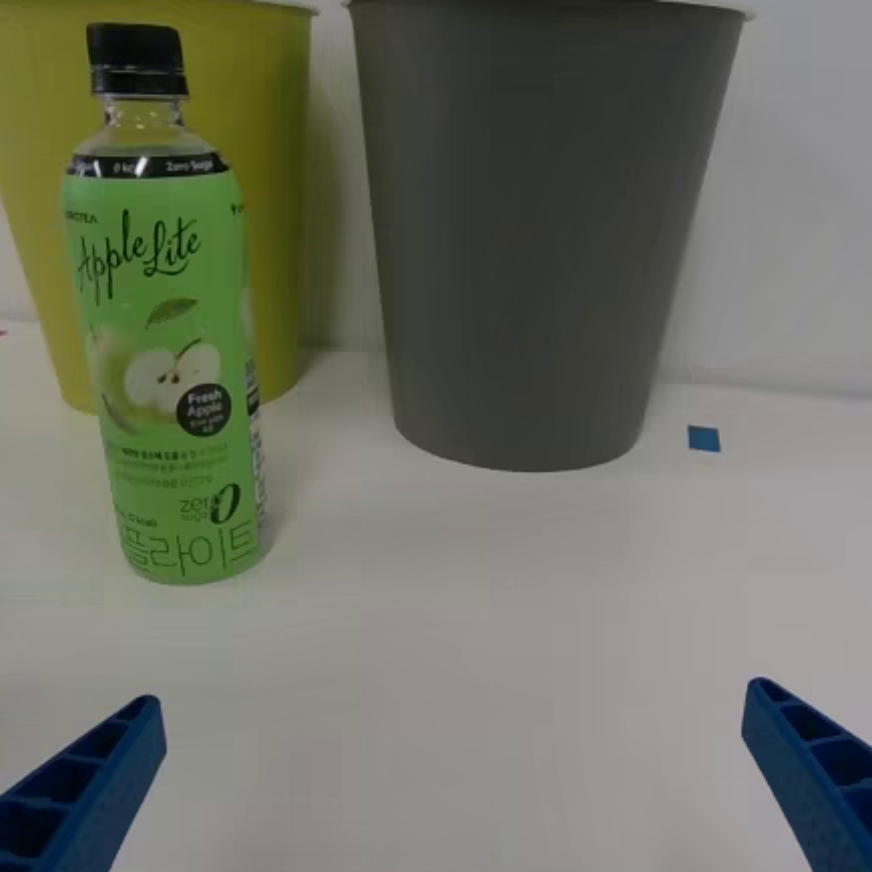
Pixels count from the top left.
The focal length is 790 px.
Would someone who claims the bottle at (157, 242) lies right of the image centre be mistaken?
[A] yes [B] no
A
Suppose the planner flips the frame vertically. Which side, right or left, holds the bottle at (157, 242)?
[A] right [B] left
B
